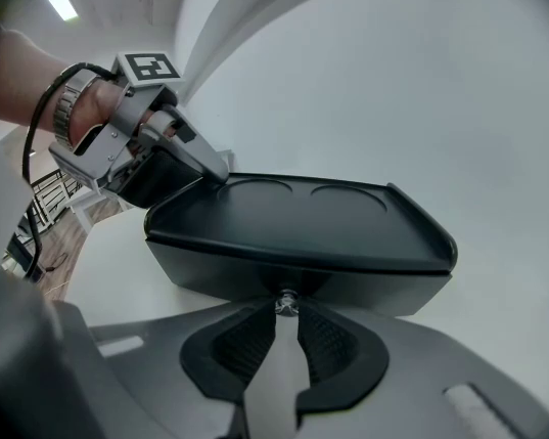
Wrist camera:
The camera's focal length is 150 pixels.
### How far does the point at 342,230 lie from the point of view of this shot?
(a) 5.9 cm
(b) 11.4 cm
(b)

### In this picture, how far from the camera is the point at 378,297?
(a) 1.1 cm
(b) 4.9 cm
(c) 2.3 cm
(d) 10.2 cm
(d)

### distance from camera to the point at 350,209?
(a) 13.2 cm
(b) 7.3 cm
(a)

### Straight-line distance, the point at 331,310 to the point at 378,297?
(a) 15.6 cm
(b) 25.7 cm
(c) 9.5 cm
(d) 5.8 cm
(d)

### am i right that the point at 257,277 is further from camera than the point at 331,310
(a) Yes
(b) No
(a)

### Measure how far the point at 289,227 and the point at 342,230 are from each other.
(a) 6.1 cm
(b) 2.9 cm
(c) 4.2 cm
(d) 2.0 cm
(c)

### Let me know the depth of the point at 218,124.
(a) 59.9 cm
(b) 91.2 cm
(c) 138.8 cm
(b)

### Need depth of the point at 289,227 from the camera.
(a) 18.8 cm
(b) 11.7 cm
(b)

